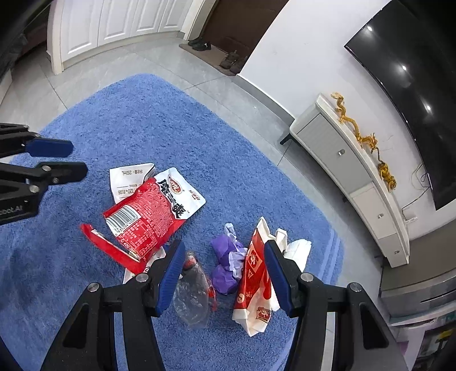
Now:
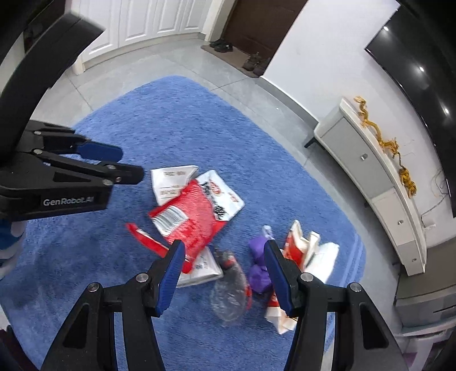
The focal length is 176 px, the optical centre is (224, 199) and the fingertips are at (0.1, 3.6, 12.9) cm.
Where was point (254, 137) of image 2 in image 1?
[219, 132]
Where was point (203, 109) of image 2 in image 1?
[167, 106]
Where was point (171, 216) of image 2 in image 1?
[124, 216]
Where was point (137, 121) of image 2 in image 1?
[101, 121]
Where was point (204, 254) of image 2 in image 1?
[160, 254]
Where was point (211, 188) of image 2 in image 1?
[171, 186]
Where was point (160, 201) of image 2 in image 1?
[117, 200]
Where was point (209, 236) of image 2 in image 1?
[164, 236]
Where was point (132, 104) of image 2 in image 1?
[99, 104]
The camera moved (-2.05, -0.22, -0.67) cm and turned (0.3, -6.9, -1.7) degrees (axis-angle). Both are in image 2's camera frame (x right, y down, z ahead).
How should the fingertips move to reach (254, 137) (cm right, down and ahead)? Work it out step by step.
Same point in image 1: (219, 132)
Lens distortion: too large to triangulate
Depth ≈ 26.0 cm
Right of the camera ≈ 4.6 cm
Down from the camera ≈ -9.7 cm
Offset = (right, down, depth) - fingertips = (4.6, -9.7, 26.0) - (0.1, 3.6, 12.9) = (4.5, -13.3, 13.1) cm
Between the fingers? no
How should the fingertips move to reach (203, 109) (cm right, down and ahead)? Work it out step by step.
Same point in image 1: (167, 106)
Lens distortion: too large to triangulate
Depth ≈ 25.3 cm
Right of the camera ≈ -3.5 cm
Down from the camera ≈ -14.3 cm
Offset = (right, down, depth) - fingertips = (-3.5, -14.3, 25.3) - (0.1, 3.6, 12.9) = (-3.6, -17.9, 12.4) cm
Between the fingers? no
